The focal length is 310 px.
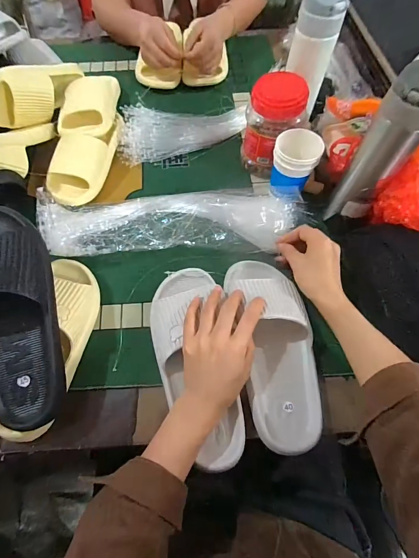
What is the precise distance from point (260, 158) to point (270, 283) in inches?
10.15

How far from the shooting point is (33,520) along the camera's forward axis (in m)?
0.642

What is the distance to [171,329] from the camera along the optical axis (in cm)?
39.9

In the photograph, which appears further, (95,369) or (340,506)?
(340,506)

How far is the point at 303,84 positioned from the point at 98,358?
50.1 centimetres

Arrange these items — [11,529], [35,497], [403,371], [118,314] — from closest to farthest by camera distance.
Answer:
[403,371], [118,314], [11,529], [35,497]

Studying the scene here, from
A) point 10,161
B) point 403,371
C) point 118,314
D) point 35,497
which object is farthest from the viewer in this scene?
point 35,497

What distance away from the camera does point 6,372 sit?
0.341 meters

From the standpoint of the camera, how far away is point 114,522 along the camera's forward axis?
27.0cm

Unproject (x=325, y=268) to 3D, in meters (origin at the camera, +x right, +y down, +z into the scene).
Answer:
(0.148, -0.012, 0.428)

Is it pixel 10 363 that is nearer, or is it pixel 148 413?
pixel 10 363

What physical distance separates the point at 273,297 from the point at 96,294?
0.837 ft

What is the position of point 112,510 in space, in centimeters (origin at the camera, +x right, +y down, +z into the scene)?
(-9.2, 21.9, 27.7)

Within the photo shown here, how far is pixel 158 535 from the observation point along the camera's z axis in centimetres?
28.0

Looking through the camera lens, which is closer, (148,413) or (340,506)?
(148,413)

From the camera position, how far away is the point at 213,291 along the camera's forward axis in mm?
424

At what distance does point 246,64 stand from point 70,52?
497 mm

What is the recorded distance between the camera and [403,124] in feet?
1.342

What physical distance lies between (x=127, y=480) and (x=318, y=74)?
2.113 feet

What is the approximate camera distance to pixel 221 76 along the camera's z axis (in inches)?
29.74

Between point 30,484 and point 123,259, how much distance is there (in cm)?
60.0

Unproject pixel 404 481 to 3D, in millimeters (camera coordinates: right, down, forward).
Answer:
(177, 186, 294)

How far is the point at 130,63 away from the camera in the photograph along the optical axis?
0.805 metres
